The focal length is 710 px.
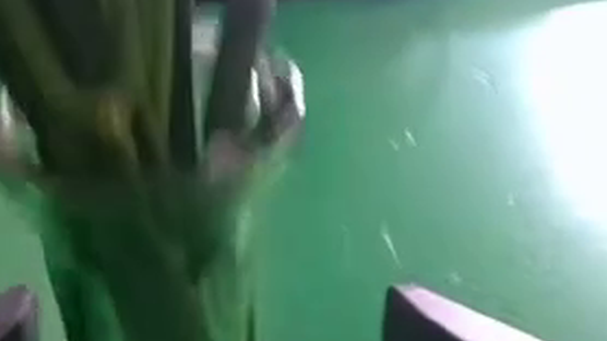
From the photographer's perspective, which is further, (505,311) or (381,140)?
(381,140)

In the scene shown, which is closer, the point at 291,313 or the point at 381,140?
the point at 291,313

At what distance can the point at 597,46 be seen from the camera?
411 millimetres

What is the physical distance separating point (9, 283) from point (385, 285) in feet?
0.42

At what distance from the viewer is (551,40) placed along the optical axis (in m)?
0.42

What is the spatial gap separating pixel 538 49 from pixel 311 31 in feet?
0.40

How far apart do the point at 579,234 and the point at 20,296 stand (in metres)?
0.22

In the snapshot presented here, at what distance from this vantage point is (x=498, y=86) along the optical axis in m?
0.37

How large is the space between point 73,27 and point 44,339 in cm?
16.6

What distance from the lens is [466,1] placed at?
0.47 m

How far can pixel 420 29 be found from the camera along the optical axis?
0.43 m

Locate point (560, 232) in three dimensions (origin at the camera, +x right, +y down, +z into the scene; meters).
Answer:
(0.088, 0.023, 0.272)

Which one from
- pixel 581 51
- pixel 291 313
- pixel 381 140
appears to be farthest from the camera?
pixel 581 51

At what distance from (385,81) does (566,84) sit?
85 millimetres

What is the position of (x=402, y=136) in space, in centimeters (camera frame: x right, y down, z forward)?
(4.1, -1.4, 32.6)

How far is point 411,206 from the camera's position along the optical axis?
11.11 inches

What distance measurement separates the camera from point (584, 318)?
235 millimetres

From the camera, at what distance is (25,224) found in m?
0.26

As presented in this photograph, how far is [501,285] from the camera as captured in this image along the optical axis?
9.68 inches

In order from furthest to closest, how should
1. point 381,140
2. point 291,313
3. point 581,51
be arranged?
point 581,51, point 381,140, point 291,313

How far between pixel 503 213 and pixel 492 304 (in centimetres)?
5.2

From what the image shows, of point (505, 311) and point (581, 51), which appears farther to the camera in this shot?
point (581, 51)

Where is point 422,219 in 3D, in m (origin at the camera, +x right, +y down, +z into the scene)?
(0.042, 0.018, 0.274)
